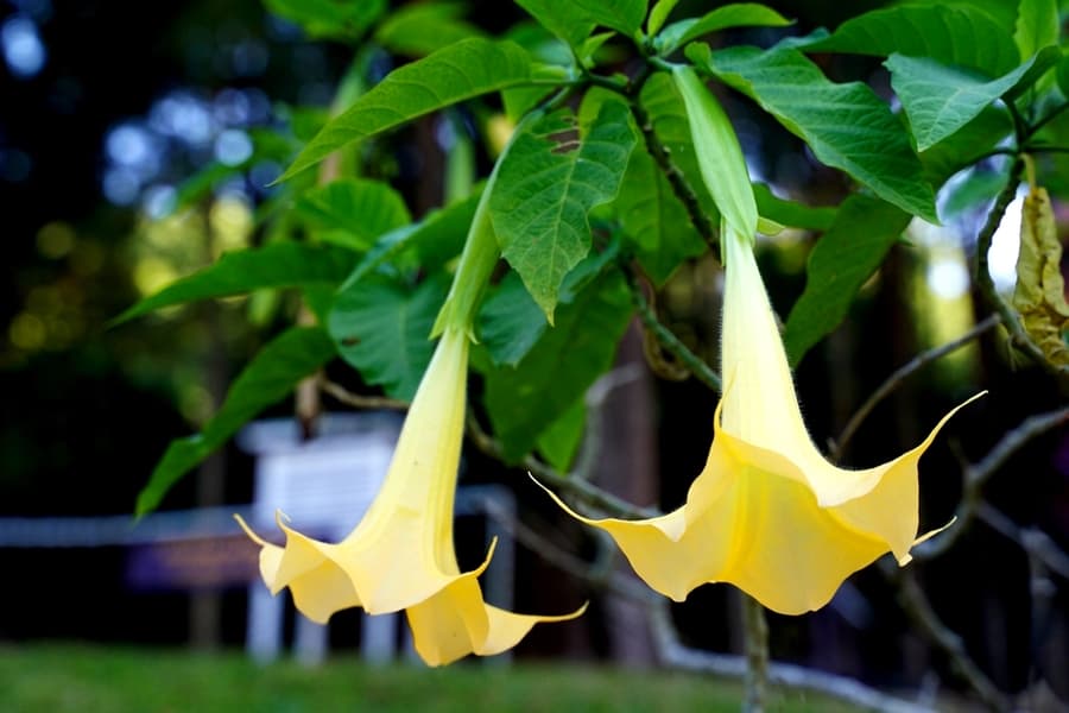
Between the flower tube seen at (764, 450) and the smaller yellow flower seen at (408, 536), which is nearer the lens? flower tube
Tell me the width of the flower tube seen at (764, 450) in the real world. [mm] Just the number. 181
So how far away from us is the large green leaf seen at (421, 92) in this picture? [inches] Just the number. 33.2
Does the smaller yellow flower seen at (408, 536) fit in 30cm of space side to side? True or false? true
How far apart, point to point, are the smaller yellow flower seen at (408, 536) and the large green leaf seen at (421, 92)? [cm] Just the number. 23.5
